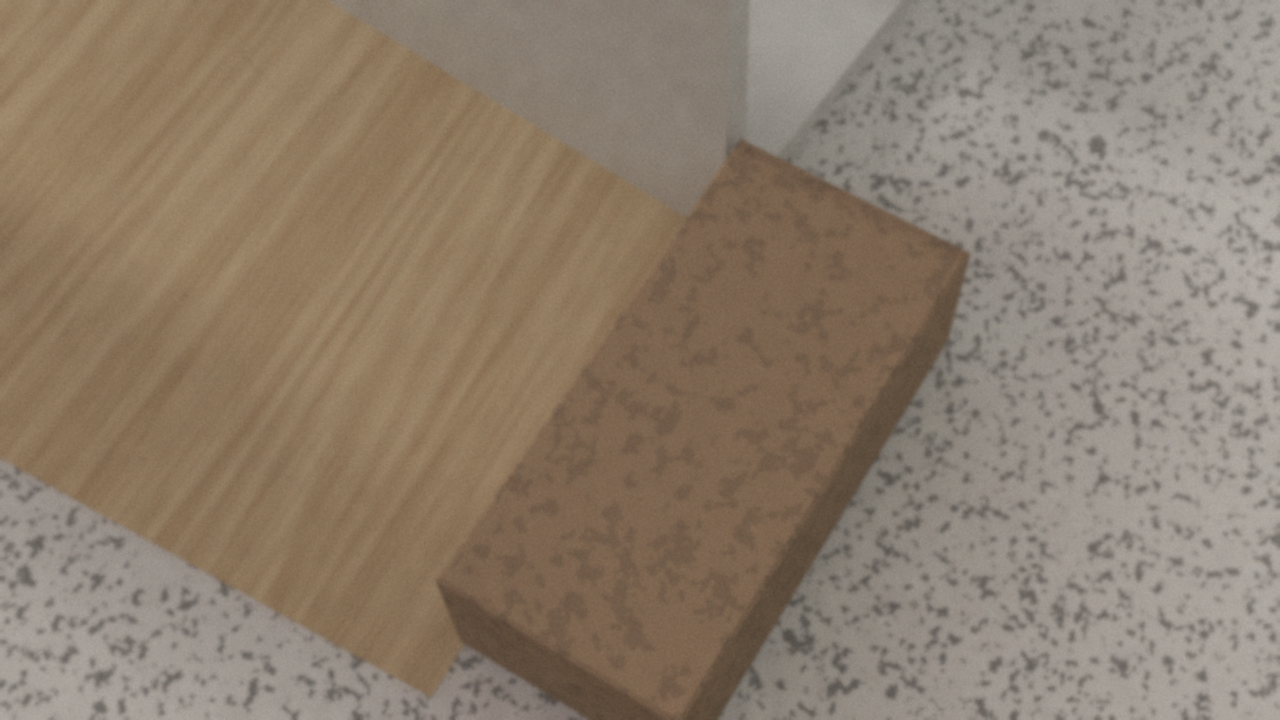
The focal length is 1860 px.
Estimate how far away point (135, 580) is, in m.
0.35
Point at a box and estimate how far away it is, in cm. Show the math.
Position in the image: (706, 447)
Edge pixels: (549, 695), (853, 194)
Span in pixels = sqrt((853 - 549)^2 + (695 - 194)^2) = 586 px
Real span: about 10.6 cm
Depth = focal length * real span / span in pixels = 1860 * 10.6 / 586 = 33.6 cm
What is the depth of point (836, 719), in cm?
33.5
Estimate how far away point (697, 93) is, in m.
0.34
